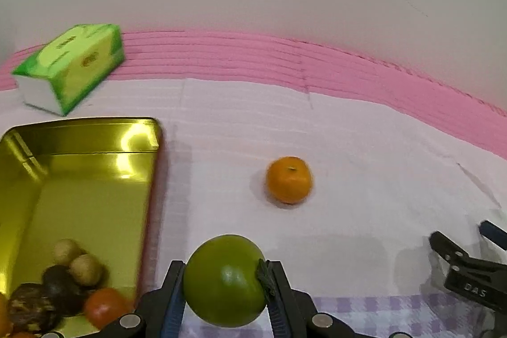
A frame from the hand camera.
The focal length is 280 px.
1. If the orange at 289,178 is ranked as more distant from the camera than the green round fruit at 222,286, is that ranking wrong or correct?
correct
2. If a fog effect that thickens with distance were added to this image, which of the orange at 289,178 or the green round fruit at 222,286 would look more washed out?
the orange
